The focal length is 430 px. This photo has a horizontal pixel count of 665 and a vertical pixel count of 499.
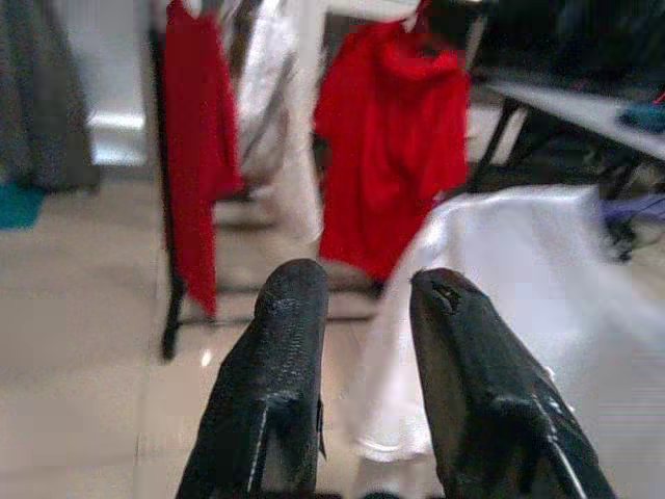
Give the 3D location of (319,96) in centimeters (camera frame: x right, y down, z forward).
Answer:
(-3.8, -38.5, 103.5)

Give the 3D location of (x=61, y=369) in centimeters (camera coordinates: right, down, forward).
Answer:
(-60.9, 26.2, 93.3)

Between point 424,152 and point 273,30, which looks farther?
point 424,152

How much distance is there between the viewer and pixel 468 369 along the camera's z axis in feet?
0.211

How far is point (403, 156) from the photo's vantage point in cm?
96.9

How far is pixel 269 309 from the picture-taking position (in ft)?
0.239

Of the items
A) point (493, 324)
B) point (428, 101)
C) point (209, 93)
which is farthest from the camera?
point (428, 101)

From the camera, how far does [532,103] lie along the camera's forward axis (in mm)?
969

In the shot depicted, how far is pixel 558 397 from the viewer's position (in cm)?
6.3

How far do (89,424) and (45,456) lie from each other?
8.4 centimetres

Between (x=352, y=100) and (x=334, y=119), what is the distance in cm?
6.8

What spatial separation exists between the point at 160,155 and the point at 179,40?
0.251 metres

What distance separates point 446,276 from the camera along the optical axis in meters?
0.087

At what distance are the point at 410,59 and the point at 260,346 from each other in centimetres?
94.1

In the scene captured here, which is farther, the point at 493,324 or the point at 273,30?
the point at 273,30

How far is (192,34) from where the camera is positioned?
0.723 m

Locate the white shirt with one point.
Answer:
(520,290)

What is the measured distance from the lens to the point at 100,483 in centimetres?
78.6
